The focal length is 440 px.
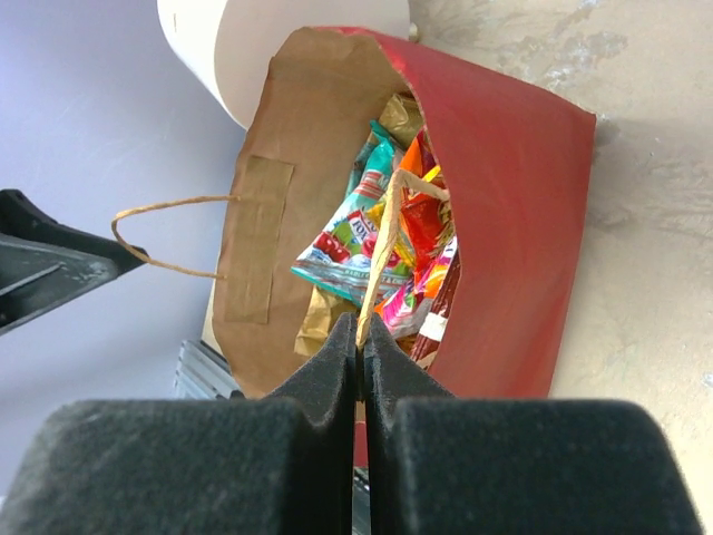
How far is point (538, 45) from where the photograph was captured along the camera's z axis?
449mm

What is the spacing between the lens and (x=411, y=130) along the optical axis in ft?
1.255

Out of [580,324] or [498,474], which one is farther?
[580,324]

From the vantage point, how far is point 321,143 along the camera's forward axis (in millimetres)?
380

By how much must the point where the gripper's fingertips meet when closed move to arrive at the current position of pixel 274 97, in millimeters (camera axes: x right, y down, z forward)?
(-68, -152, 188)

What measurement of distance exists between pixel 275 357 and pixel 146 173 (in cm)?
50.4

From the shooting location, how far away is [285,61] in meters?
0.320

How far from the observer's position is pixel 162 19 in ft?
1.656

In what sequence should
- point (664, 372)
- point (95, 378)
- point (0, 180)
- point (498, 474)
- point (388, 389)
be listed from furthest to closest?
point (95, 378)
point (0, 180)
point (664, 372)
point (388, 389)
point (498, 474)

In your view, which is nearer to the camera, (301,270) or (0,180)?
(301,270)

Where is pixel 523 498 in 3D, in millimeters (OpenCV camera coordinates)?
(11, 16, 30)

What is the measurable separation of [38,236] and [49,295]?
7.9 centimetres

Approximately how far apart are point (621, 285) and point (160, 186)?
706mm

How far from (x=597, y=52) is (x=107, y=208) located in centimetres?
71.0

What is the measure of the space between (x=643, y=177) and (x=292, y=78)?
0.309m

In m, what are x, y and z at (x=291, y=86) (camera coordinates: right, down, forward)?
(-0.056, -0.145, 0.337)

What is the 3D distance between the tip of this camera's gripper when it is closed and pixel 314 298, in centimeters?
26.1

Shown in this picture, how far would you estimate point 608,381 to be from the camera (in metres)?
0.383

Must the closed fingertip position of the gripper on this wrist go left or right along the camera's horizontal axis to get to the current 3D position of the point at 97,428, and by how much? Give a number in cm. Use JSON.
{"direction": "left", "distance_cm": 1.9}

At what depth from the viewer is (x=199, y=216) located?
82.0cm

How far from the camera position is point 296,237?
1.310ft

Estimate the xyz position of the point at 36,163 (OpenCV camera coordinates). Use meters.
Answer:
(-0.471, -0.158, 0.620)

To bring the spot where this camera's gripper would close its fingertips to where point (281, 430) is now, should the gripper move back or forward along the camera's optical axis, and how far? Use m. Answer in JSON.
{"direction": "back", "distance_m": 0.115}

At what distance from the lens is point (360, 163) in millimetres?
403

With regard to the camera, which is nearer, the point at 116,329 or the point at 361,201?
the point at 361,201

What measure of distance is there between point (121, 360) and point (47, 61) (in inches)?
19.22

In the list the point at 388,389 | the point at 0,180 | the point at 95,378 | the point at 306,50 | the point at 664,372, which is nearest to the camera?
the point at 388,389
